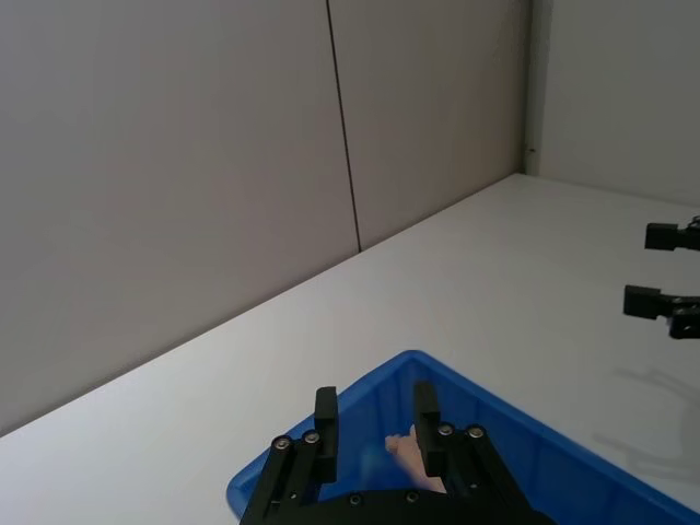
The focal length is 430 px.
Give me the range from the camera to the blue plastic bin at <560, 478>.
roughly 26.4 centimeters
